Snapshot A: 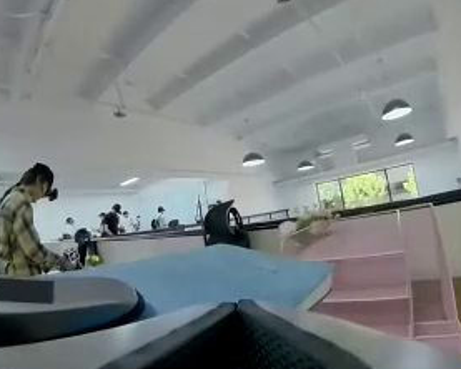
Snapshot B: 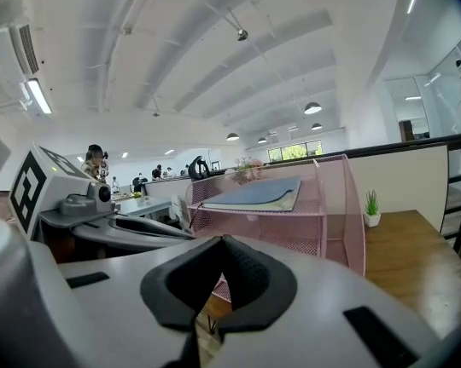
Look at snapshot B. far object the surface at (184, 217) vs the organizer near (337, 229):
the surface at (184, 217)
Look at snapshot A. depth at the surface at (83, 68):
11 ft
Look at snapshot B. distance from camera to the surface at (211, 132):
17 ft
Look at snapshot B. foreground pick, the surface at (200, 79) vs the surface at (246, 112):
the surface at (200, 79)
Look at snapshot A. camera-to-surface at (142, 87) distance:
14 ft
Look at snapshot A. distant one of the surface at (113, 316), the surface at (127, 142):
the surface at (127, 142)
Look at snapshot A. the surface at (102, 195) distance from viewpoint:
17 ft
